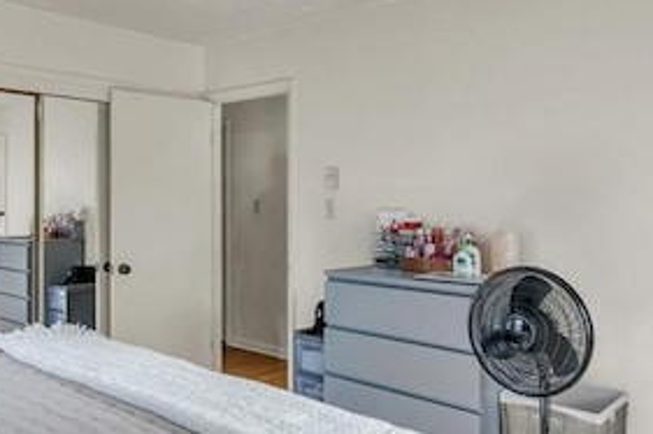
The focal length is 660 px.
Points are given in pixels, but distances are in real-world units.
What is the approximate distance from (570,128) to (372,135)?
0.97m

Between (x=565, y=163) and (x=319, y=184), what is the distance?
130cm

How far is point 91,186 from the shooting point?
12.1 feet

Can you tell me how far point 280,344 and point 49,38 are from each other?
2856 millimetres

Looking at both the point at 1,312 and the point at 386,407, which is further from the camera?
the point at 1,312

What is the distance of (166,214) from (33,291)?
0.86 m

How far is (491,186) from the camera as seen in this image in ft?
9.87

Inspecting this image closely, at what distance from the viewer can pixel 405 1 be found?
128 inches

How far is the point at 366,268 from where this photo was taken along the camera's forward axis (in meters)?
3.19

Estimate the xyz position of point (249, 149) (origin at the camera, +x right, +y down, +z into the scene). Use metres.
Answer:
(-0.64, -0.55, 5.31)

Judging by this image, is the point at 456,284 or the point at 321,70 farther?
the point at 321,70

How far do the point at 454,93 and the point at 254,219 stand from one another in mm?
2551

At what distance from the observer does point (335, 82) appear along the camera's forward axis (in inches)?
139

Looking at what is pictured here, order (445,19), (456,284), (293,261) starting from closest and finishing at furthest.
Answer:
(456,284), (445,19), (293,261)

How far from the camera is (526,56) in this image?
291cm

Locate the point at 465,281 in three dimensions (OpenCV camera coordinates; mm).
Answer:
(529, 246, 2653)

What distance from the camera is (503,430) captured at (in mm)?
2598

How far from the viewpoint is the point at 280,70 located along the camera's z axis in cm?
377

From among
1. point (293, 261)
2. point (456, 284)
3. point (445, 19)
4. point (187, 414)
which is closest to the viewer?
point (187, 414)

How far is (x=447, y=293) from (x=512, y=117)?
872mm

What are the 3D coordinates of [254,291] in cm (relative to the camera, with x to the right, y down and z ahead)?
(-60, 59, 534)

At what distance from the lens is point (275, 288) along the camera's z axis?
520 cm
